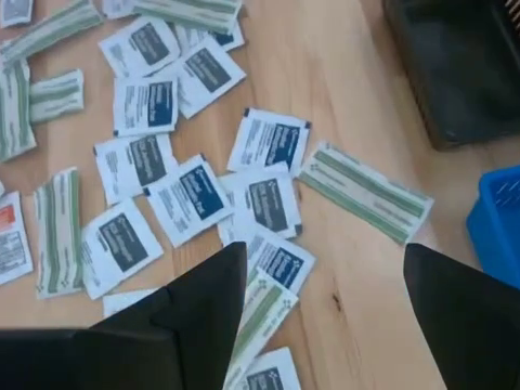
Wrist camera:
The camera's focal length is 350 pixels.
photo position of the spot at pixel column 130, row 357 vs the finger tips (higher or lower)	lower
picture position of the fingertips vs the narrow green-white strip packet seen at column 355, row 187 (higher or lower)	lower
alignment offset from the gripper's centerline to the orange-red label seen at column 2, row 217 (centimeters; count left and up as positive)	22.2, -4.8
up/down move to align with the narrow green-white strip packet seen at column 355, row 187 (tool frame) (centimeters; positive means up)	-2.5
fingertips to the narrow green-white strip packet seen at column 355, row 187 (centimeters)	13.9
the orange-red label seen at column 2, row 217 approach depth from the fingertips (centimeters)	13.5
